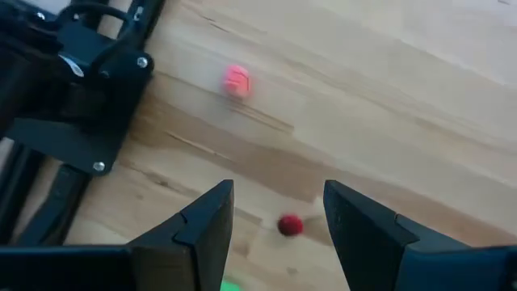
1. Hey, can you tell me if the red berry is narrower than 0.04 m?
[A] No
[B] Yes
[B] Yes
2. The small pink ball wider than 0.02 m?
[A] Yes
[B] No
[A] Yes
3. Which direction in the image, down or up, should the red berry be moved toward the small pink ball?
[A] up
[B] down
[A] up
